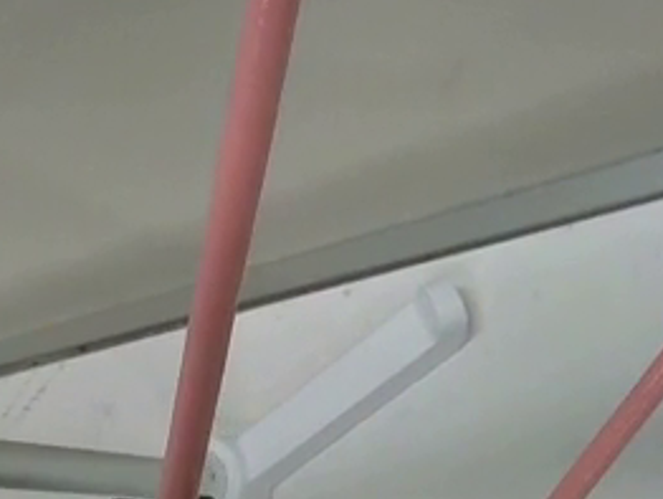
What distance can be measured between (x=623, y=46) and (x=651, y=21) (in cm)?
1.8

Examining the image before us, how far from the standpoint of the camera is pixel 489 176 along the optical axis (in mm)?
514

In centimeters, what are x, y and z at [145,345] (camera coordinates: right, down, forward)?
(-12.9, 6.6, 68.6)

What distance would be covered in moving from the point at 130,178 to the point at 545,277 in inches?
8.44

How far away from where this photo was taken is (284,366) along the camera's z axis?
600 millimetres

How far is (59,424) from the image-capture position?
0.723 meters

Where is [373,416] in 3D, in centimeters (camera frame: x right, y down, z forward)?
(2.2, 9.1, 54.7)

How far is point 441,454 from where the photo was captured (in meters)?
0.514

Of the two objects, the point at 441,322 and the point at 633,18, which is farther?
the point at 441,322

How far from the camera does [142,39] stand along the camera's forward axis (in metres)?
0.398

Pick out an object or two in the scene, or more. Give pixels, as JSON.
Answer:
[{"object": "hanger", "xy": [246, 155]}]

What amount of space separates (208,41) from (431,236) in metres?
0.203

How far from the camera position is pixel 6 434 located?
0.763 m

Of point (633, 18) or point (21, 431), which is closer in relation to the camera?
point (633, 18)

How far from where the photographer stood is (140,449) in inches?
25.96

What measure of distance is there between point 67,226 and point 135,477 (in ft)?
0.519

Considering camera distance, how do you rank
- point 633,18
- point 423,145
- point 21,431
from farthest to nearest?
point 21,431
point 423,145
point 633,18

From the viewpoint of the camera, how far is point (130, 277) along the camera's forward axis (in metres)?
0.659
